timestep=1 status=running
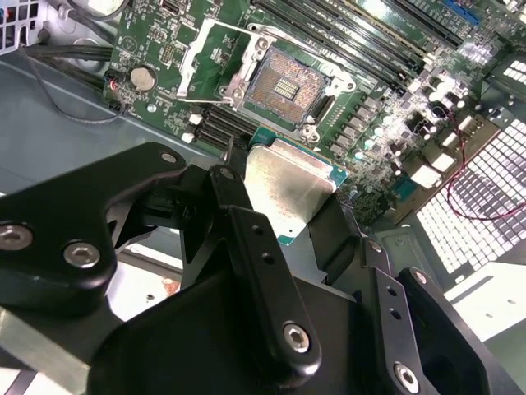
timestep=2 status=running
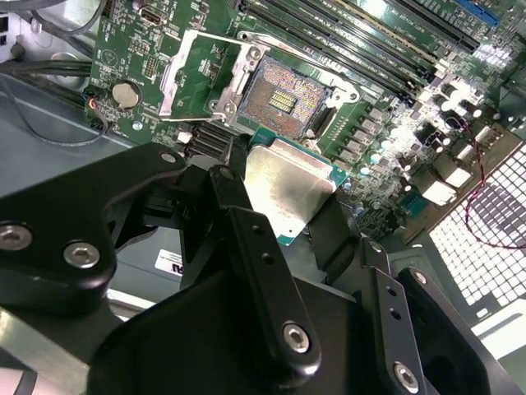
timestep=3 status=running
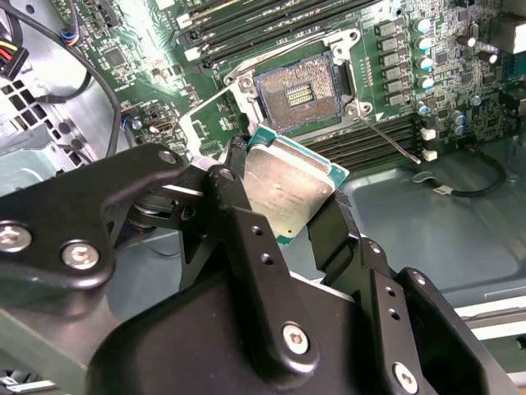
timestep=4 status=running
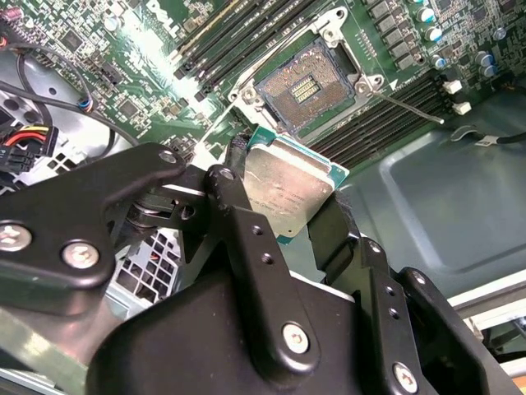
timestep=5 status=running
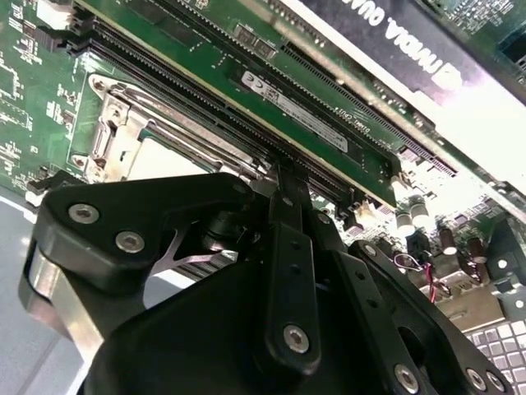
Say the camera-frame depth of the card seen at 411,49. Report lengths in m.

The card seen at 411,49 appears at a camera distance of 0.051 m.

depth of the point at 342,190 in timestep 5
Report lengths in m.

Relative to the camera, the point at 342,190 in timestep 5 sits at a depth of 0.158 m.

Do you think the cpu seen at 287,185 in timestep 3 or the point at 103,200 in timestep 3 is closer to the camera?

Looking at the cpu seen at 287,185 in timestep 3 and the point at 103,200 in timestep 3, what sits nearer the lens is the point at 103,200 in timestep 3.

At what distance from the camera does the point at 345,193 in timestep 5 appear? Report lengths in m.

The range from the camera to the point at 345,193 in timestep 5 is 0.158 m.

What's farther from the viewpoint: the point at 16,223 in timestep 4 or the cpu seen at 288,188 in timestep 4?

In terms of distance to the camera, between the point at 16,223 in timestep 4 and the cpu seen at 288,188 in timestep 4 the larger belongs to the cpu seen at 288,188 in timestep 4.

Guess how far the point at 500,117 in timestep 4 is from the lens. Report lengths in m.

The scene depth at the point at 500,117 in timestep 4 is 0.231 m.

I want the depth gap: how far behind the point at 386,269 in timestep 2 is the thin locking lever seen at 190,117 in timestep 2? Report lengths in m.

Compared with the point at 386,269 in timestep 2, the thin locking lever seen at 190,117 in timestep 2 is farther from the lens by 0.154 m.

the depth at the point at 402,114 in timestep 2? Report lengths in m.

Seen from the camera, the point at 402,114 in timestep 2 lies at a depth of 0.260 m.

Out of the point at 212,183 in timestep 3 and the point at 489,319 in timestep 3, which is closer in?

Of the point at 212,183 in timestep 3 and the point at 489,319 in timestep 3, the lower depth value goes to the point at 212,183 in timestep 3.

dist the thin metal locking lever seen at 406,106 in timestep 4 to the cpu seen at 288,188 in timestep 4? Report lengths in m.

The estimated distance from the cpu seen at 288,188 in timestep 4 to the thin metal locking lever seen at 406,106 in timestep 4 is 0.119 m.

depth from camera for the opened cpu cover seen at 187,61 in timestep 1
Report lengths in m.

The opened cpu cover seen at 187,61 in timestep 1 has a depth from the camera of 0.219 m.

